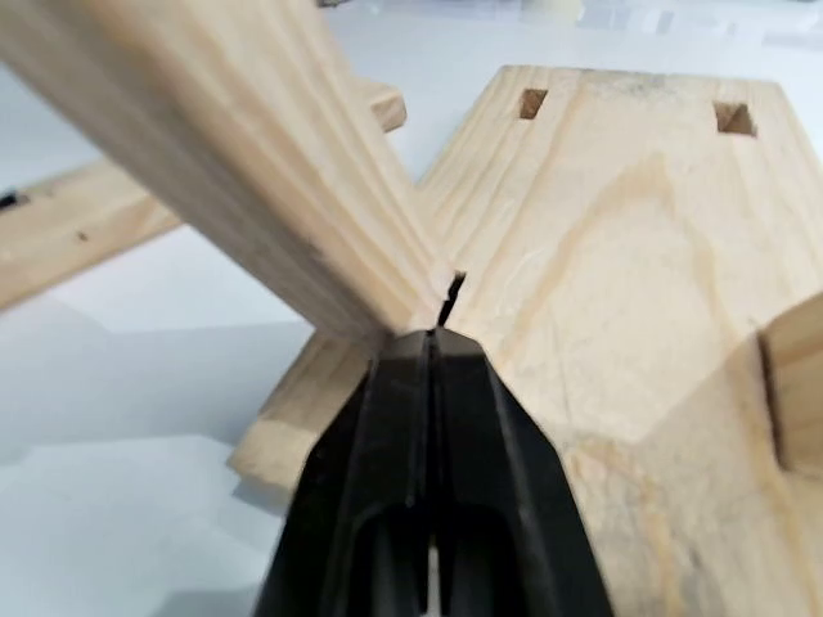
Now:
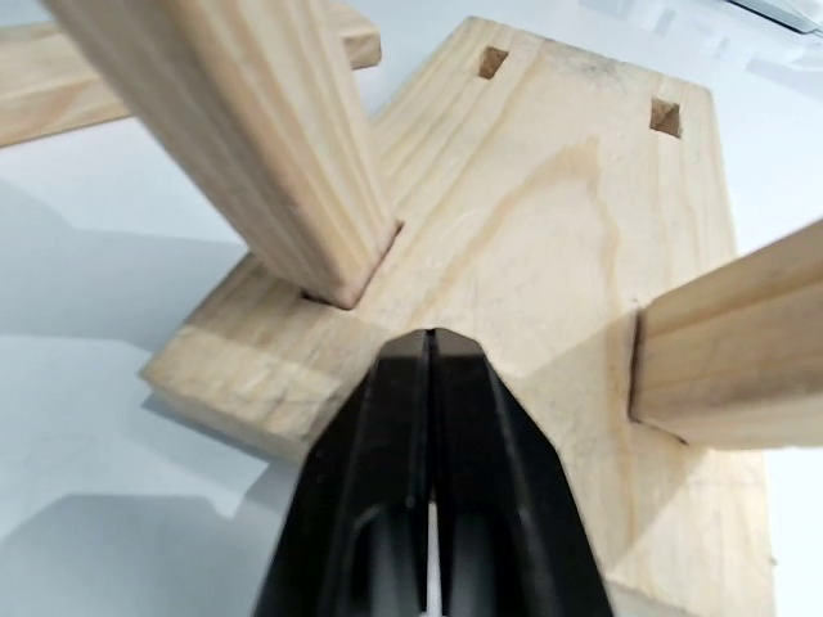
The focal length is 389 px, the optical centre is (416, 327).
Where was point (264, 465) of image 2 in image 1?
hidden
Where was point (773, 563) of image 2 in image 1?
out of view
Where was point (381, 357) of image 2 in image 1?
on the gripper
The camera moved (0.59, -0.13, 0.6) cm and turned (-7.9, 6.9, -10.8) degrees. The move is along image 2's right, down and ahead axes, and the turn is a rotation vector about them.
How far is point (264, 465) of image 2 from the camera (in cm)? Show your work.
Match in image 1: hidden, so can't triangulate
Estimated depth ~ 10.4 cm
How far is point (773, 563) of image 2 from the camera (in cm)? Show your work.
Match in image 1: out of view, so can't triangulate
Estimated depth ~ 8.2 cm
